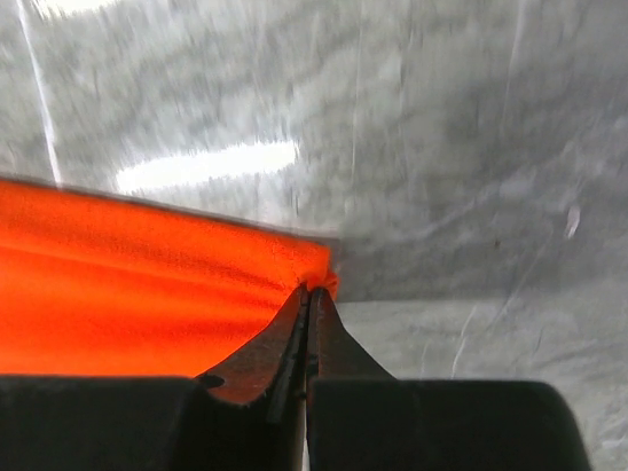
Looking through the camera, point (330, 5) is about 11 centimetres away.
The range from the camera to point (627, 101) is 11 centimetres.
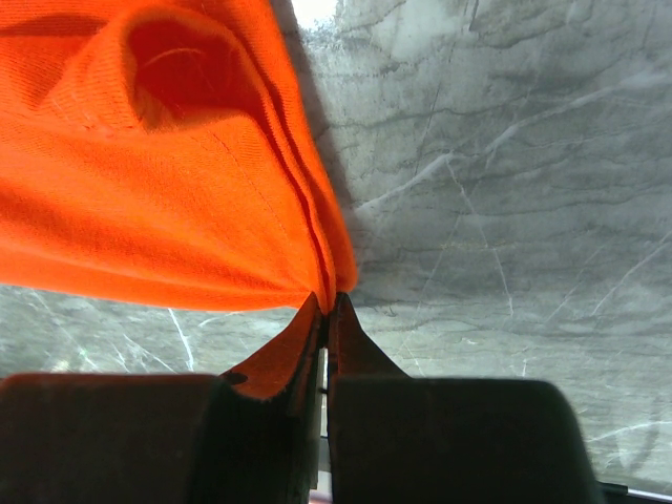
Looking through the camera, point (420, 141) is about 9 centimetres away.
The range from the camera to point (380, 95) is 8 centimetres.
